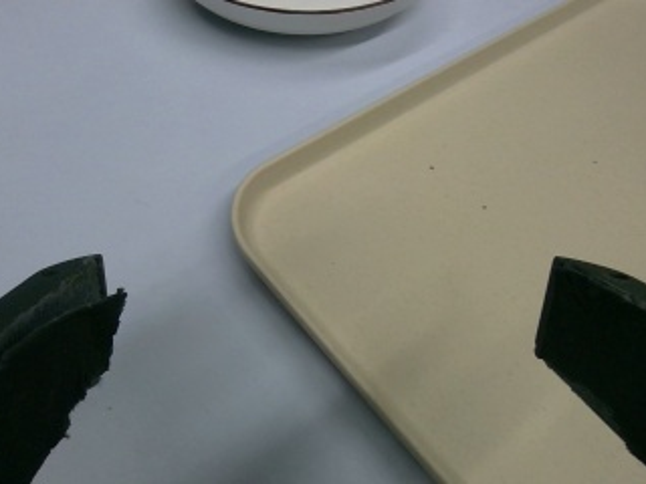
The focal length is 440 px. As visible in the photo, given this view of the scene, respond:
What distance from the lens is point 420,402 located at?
158mm

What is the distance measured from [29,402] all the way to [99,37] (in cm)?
26.5

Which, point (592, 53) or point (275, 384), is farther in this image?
point (592, 53)

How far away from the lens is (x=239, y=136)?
0.729ft

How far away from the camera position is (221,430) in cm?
14.6

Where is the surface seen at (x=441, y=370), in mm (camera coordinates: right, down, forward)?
(43, 47, 165)

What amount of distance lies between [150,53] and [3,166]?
10.7 cm

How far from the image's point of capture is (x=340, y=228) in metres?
0.19

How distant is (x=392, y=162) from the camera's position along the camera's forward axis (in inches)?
8.67

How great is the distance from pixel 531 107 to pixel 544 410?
6.64 inches

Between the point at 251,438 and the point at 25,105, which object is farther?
the point at 25,105

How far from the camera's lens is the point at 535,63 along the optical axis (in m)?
0.28

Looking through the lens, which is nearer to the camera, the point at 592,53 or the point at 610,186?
the point at 610,186

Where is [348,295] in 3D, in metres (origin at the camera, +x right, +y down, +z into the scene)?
(0.010, 0.021, 0.177)

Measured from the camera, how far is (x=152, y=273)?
0.572ft

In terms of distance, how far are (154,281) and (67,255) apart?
1.58 inches

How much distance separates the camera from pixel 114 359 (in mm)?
154
